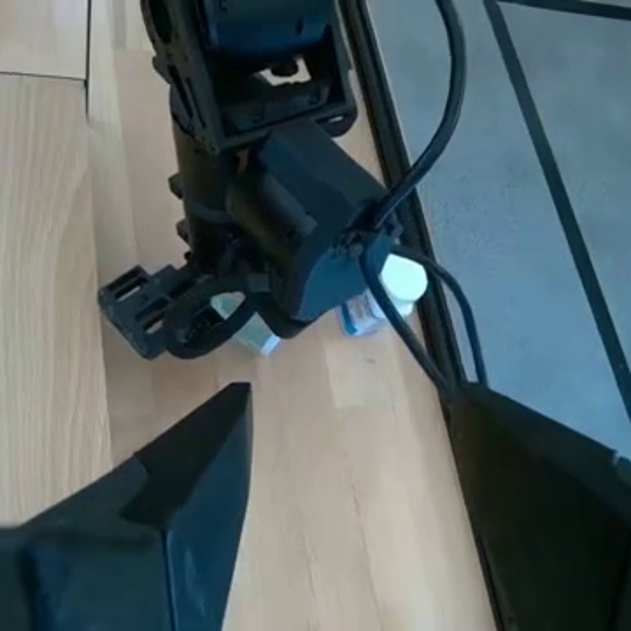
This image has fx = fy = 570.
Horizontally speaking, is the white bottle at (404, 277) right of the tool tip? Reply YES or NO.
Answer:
YES
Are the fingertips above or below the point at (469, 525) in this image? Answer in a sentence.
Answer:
The fingertips appear above the point at (469, 525) in the image.
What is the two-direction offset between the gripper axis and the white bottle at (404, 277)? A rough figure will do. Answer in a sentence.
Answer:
To center the white bottle at (404, 277) on the tool axis, the gripper moves 7 cm right and 7 cm down.
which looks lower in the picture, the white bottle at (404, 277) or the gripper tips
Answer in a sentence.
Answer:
In the picture, the gripper tips appear lower than the white bottle at (404, 277).
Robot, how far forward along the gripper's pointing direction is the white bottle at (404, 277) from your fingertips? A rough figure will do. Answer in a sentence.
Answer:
The forward offset of the white bottle at (404, 277) from the gripper's fingertips along the gripper's axis is 31 cm.
